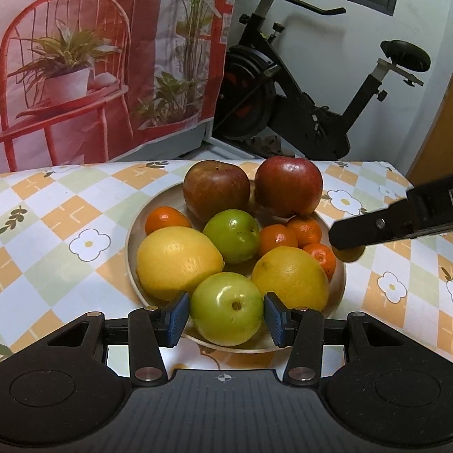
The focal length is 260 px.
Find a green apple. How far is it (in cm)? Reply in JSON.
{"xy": [227, 307], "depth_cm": 14.0}
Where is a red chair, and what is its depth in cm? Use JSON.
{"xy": [75, 109], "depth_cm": 58.7}
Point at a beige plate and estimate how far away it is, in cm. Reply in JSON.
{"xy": [137, 223], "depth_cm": 22.3}
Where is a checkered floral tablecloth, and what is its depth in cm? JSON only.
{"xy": [38, 244], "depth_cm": 21.8}
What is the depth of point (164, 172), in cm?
32.9
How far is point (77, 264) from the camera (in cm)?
21.2
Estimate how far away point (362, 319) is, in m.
0.088
